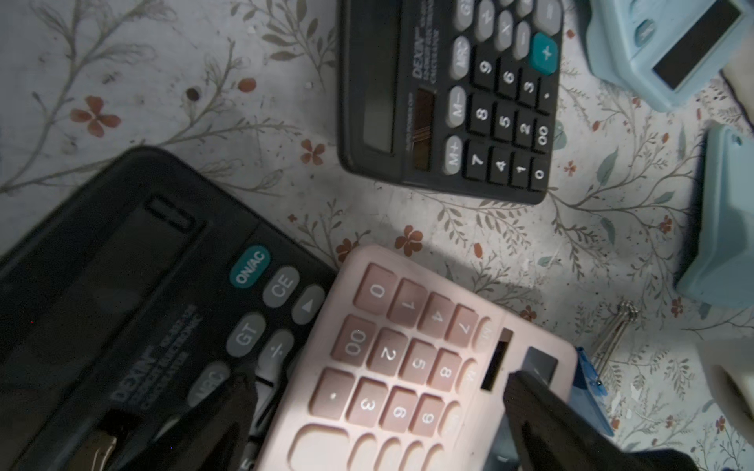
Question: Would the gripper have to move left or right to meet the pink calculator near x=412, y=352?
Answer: right

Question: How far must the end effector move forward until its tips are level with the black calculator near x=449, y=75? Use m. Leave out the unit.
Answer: 0.081

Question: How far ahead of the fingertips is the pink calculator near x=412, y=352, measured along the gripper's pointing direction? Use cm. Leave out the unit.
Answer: 2.1

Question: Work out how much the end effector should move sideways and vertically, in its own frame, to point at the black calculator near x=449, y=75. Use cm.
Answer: right: 3.4, up: 9.5

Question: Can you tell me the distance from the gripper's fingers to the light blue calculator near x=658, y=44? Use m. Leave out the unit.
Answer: 0.248

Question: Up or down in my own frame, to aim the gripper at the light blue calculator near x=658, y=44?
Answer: up

